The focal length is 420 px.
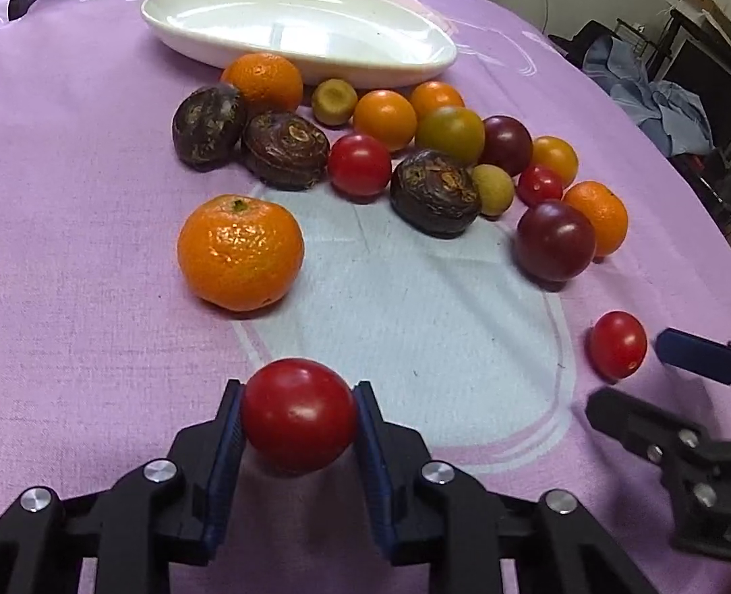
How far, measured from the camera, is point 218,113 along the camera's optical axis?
0.16 m

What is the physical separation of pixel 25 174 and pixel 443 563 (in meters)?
0.22

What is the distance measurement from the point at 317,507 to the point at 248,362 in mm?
52

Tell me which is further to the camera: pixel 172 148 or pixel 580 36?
pixel 580 36

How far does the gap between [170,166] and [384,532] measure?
17.7cm

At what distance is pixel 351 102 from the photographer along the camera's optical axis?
211mm

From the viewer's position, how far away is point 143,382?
0.377ft

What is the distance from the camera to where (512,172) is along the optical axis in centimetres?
22.9

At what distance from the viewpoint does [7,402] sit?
3.68 inches

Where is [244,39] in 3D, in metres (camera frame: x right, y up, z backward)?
(-0.086, 0.201, -0.267)

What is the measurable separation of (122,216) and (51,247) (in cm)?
3.4

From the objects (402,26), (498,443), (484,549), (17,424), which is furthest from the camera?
(402,26)

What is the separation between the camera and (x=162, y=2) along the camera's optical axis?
24.8 cm

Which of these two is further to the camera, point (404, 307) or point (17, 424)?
point (404, 307)

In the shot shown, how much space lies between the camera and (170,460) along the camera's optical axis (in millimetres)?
75

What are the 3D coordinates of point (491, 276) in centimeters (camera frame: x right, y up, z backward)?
(5.9, 1.0, -18.8)

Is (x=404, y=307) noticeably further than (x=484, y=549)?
Yes

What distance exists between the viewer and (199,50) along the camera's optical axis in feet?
0.66

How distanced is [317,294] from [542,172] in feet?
0.52

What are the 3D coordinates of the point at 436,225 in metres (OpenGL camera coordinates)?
(0.033, 0.032, -0.185)

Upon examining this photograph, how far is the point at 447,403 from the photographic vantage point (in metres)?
0.14

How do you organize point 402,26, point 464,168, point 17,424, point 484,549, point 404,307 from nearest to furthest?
point 484,549
point 17,424
point 404,307
point 464,168
point 402,26

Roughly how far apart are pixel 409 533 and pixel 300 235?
101 millimetres
